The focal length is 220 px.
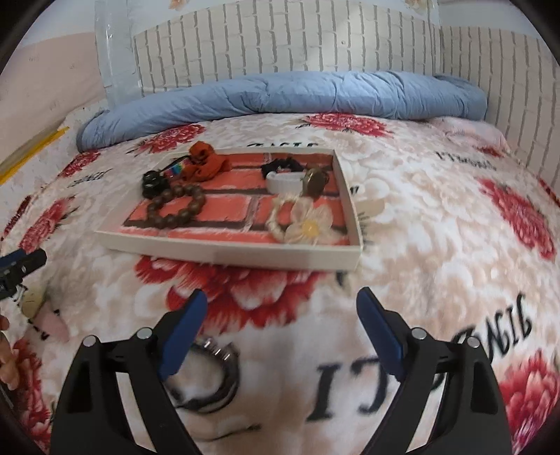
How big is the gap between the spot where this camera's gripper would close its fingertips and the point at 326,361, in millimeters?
76

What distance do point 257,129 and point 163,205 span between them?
14.71 inches

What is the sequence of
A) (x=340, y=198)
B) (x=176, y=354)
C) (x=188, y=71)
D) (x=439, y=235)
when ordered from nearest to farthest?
(x=176, y=354) < (x=439, y=235) < (x=340, y=198) < (x=188, y=71)

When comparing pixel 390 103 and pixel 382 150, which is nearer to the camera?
pixel 382 150

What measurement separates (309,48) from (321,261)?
117.0 cm

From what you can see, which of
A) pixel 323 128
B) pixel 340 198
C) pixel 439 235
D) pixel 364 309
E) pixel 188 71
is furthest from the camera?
pixel 188 71

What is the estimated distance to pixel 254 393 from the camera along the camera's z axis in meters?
0.125

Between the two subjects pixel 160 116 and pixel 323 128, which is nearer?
pixel 323 128

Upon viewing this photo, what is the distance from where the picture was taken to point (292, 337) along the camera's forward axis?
0.161 m

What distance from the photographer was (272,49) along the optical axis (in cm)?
83.7

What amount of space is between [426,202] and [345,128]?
1.165ft

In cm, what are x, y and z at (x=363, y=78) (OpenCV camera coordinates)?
(32.9, -60.0, 65.9)

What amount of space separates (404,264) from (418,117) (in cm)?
76.7

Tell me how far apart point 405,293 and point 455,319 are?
0.207 ft

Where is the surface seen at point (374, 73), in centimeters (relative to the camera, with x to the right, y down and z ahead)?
(40.2, -67.1, 68.0)

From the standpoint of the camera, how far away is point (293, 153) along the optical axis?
370 mm

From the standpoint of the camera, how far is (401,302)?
0.173 metres

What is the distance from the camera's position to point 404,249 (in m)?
0.218

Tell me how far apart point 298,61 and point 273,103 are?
19.92 inches

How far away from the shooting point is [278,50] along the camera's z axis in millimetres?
839

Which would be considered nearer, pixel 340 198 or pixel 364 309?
pixel 364 309

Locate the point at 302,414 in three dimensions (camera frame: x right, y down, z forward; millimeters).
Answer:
(15, 131, 111)

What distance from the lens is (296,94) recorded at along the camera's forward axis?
65.1 cm

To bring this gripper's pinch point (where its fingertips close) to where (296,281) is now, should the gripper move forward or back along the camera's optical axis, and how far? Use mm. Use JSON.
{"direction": "forward", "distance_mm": 74}

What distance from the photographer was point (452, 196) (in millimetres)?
284

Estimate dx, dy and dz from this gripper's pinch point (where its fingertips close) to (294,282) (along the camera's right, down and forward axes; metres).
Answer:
(0.012, 0.014, 0.073)

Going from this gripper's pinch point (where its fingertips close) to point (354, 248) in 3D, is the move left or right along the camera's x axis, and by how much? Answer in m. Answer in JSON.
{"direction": "right", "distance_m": 0.064}
